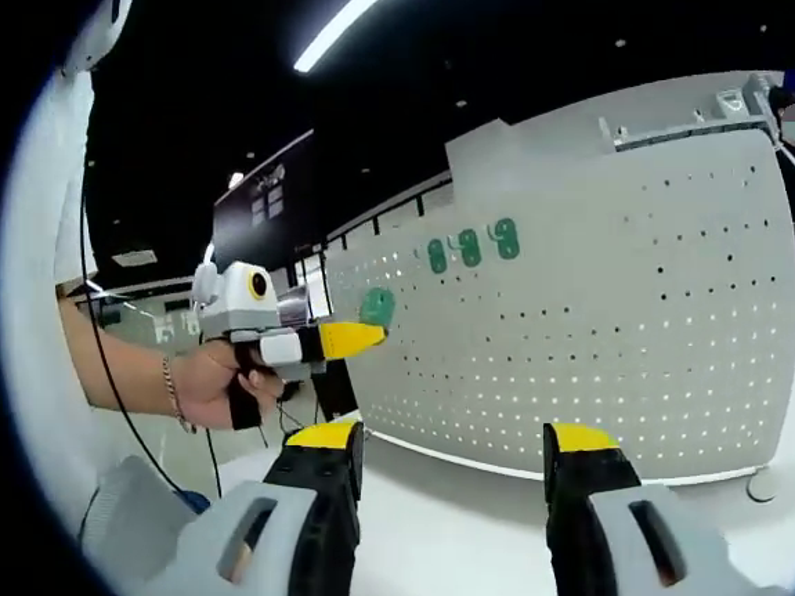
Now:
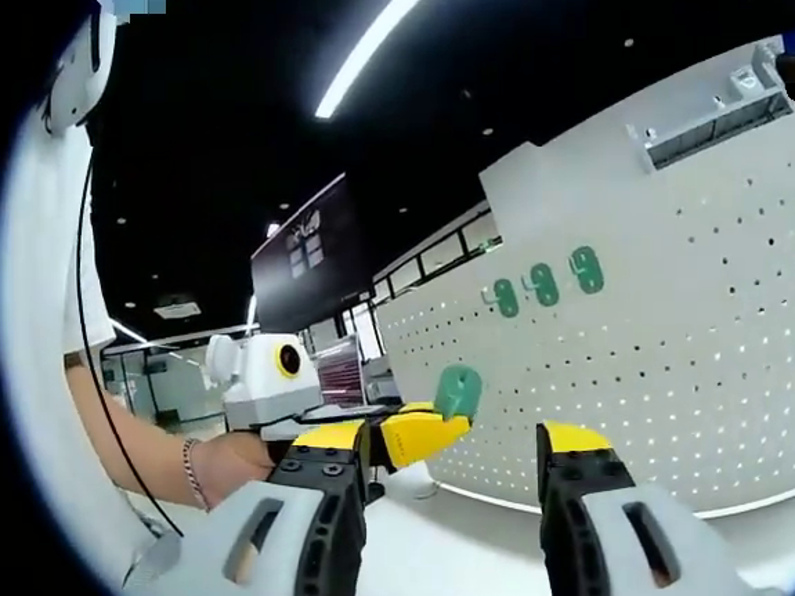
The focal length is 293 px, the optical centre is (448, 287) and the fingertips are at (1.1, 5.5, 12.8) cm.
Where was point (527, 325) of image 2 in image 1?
[452, 282]
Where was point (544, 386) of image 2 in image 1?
[467, 338]
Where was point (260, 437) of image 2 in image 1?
[230, 341]
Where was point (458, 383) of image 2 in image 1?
[378, 301]
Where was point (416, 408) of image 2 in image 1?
[347, 321]
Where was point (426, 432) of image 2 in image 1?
[352, 335]
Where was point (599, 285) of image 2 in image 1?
[515, 252]
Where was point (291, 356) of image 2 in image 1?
[260, 281]
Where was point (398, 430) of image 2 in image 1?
[331, 330]
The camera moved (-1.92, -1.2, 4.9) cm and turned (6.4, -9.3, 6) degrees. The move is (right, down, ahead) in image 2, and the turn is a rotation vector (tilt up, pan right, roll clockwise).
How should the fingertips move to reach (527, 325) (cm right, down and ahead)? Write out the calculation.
Match in image 1: (452, 282)
Lens distortion: small
Without the rotation = (452, 282) rotated by (-6.4, 9.3, -6) degrees = (501, 312)
Disparity in x = 501 - 527 = -26 px
Pixels from centre = 501 - 448 = 53 px
Depth = (focal length * move right - pixels from centre * move ahead) / disparity = (293 * (-1.92) - 53 * 4.9) / (-26) = (-562.56 - 259.7) / (-26) = -822.26 / (-26) = 31.6 cm
Right of the camera ≈ 8.9 cm
Down from the camera ≈ 4.2 cm
Offset = (right, down, depth) - fingertips = (8.9, 4.2, 31.6) - (1.1, 5.5, 12.8) = (7.8, -1.3, 18.8) cm
If I closed now, would that point be between the fingertips? no
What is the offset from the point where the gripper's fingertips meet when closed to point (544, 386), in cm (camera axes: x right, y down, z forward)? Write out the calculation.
Match in image 1: (467, 338)
Lens distortion: too large to triangulate
Estimated depth ≈ 30.2 cm
Right of the camera ≈ 10.7 cm
Down from the camera ≈ 11.0 cm
Offset = (right, down, depth) - fingertips = (10.7, 11.0, 30.2) - (1.1, 5.5, 12.8) = (9.6, 5.5, 17.4) cm
If I closed now, would that point be between the fingertips? no
